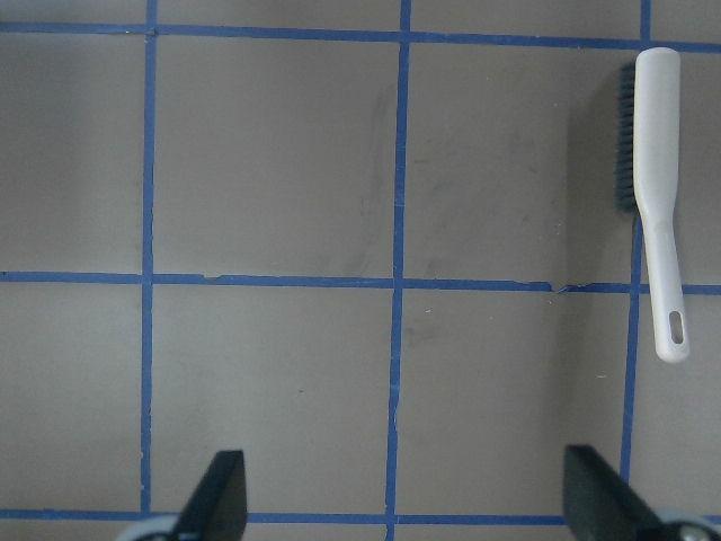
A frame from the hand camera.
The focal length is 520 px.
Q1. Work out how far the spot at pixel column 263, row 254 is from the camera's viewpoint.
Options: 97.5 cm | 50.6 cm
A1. 50.6 cm

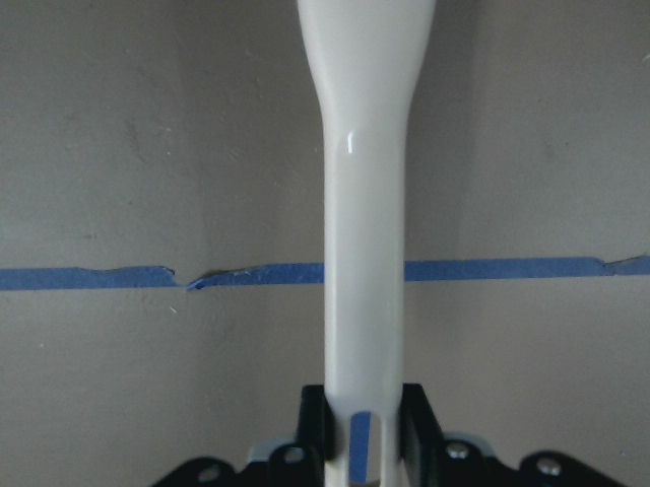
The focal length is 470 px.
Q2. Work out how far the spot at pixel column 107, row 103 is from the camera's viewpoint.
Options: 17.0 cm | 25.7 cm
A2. 17.0 cm

